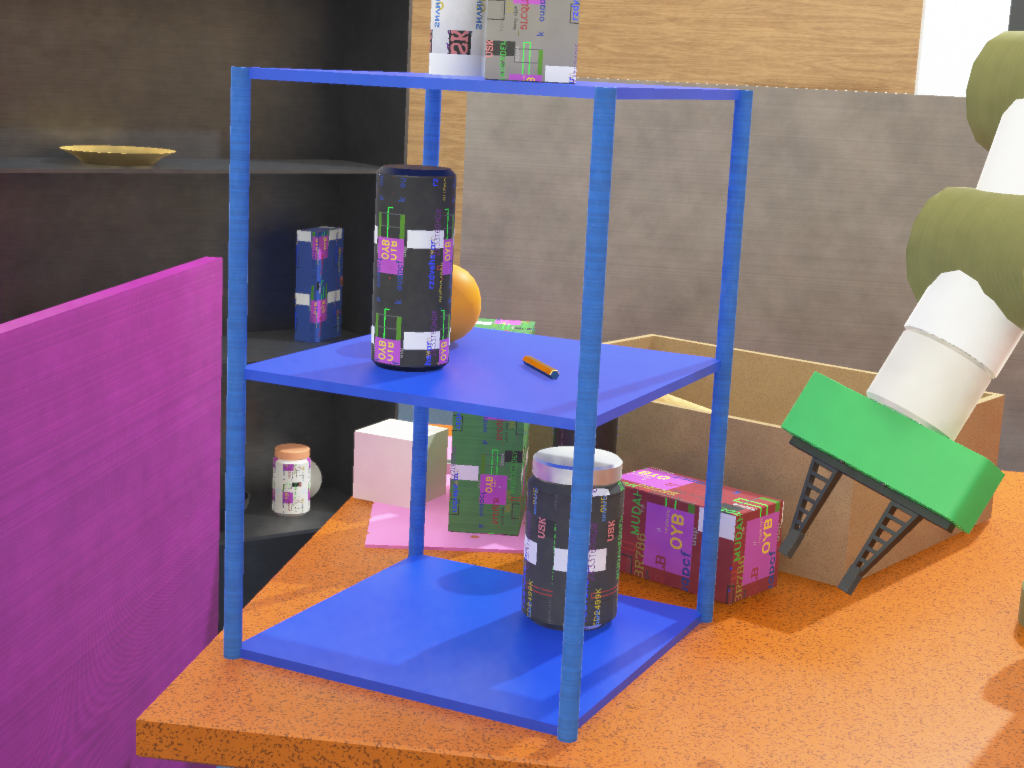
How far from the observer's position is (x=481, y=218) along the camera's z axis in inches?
79.20

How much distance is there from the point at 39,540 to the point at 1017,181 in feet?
2.842

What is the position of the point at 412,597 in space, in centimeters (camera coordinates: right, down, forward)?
(-7.5, 16.1, 119.8)

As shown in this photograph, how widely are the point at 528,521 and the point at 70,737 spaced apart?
59.2 centimetres

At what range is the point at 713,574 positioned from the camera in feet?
3.898

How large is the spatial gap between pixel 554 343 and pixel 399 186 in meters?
0.217

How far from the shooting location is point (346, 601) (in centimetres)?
118.2

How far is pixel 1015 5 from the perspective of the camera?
333.7cm

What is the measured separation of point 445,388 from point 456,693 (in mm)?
197

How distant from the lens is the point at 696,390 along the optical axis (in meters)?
1.697

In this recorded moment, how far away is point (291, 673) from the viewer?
41.64 inches

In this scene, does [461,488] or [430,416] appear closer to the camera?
[461,488]

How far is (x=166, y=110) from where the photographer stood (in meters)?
2.438

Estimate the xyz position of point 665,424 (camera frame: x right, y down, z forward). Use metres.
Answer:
(0.133, 0.035, 1.374)

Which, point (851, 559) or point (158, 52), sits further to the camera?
point (158, 52)

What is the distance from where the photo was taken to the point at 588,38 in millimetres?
4621

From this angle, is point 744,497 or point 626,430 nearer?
point 744,497
